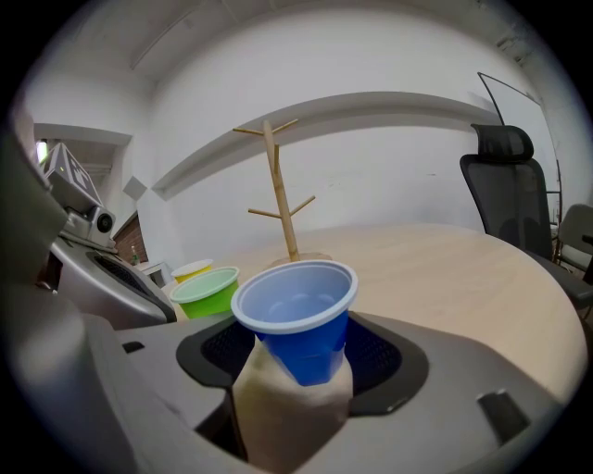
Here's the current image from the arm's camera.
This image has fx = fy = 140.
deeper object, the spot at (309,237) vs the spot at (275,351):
The spot at (309,237)
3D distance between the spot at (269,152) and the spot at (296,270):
10.2 inches
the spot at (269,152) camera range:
10.2 inches
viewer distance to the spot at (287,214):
11.3 inches
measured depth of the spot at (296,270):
4.4 inches
